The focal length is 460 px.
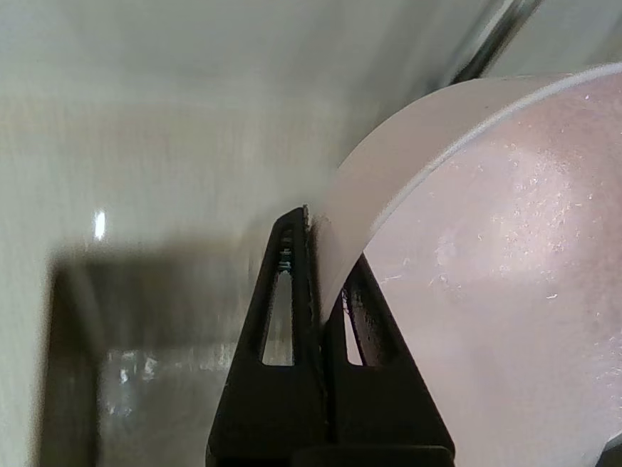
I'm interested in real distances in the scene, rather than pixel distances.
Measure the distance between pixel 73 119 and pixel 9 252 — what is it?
0.397 ft

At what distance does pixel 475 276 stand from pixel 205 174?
0.756 ft

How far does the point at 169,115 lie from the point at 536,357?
1.034ft

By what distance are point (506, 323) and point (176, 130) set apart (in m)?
0.286

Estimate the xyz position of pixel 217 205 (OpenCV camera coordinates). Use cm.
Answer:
(-7.0, -2.1, 34.2)

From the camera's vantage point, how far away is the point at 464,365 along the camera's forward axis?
183mm

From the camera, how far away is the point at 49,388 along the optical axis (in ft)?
0.801

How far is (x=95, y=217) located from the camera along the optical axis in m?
0.305

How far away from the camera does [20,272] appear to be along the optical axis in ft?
0.884

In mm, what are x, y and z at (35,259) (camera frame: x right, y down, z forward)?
(-175, 17, 276)

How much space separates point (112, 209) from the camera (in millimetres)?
312

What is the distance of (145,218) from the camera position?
1.041 feet

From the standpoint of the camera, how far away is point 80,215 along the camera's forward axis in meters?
0.302

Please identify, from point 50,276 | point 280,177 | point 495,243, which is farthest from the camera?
point 280,177

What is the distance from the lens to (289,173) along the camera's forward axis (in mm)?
382

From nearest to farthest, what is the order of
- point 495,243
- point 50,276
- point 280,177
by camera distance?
1. point 495,243
2. point 50,276
3. point 280,177

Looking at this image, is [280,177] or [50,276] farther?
[280,177]

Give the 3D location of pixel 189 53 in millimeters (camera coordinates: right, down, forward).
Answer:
(-105, -155, 393)

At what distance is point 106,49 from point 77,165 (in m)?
0.115

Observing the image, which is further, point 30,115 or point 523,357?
point 30,115

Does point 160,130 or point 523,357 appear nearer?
point 523,357

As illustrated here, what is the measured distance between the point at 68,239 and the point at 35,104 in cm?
12.7

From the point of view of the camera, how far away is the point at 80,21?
35.3 centimetres
